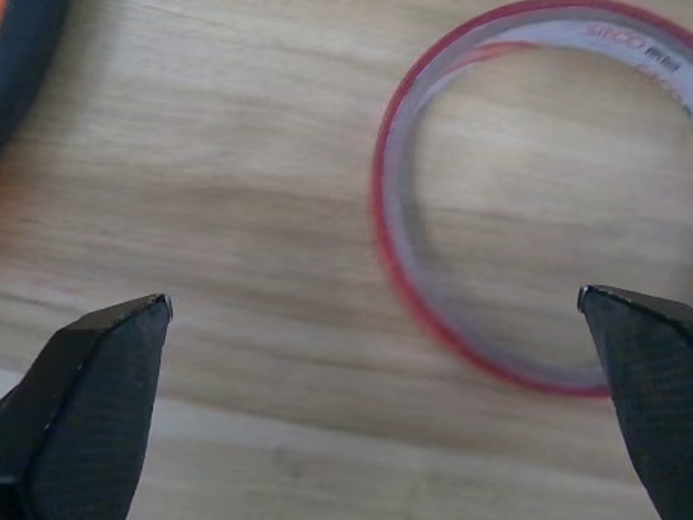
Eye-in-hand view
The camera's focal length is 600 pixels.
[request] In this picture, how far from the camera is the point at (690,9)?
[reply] 14.5 cm
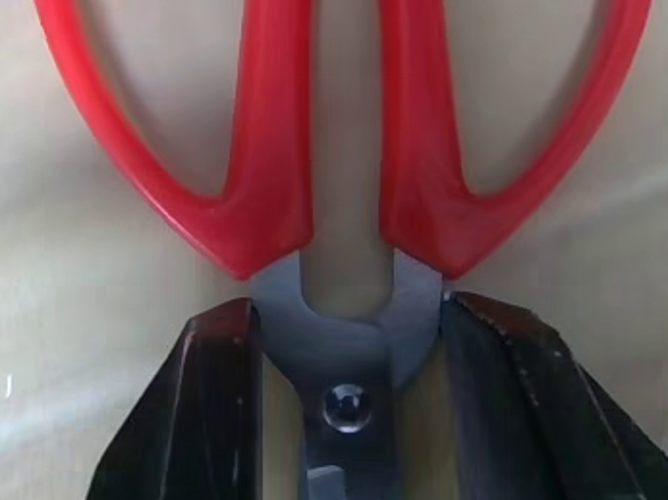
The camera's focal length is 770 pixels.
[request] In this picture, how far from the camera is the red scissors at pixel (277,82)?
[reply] 10.9 cm
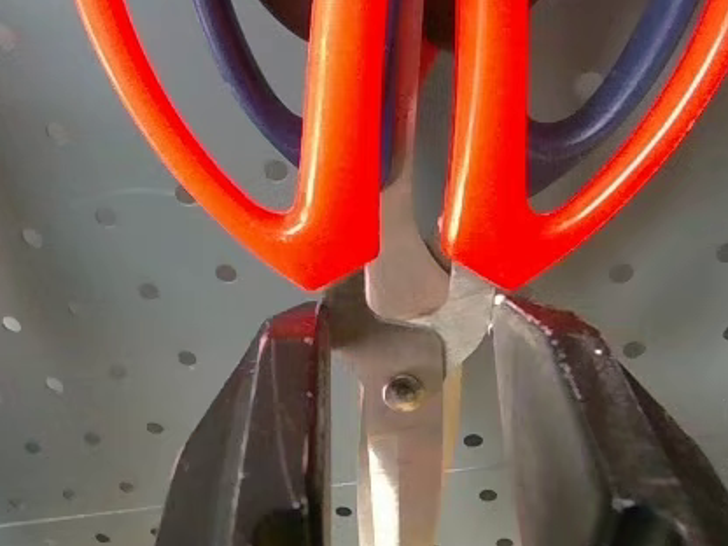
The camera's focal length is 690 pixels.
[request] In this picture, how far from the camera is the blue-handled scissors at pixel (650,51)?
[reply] 10.1 cm
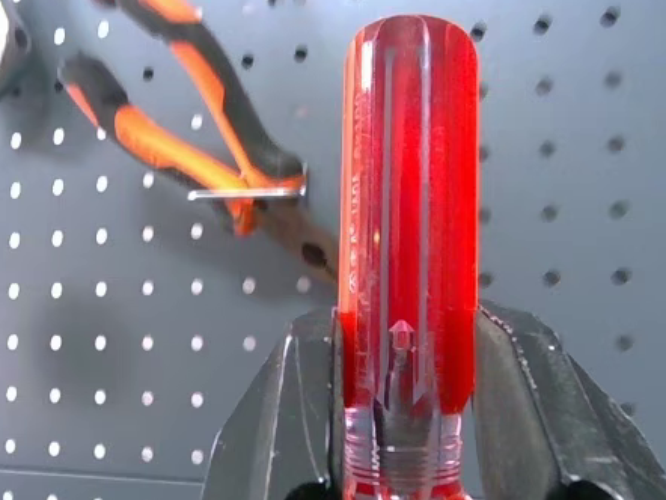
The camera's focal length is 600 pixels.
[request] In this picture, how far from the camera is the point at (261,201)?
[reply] 24.6 cm
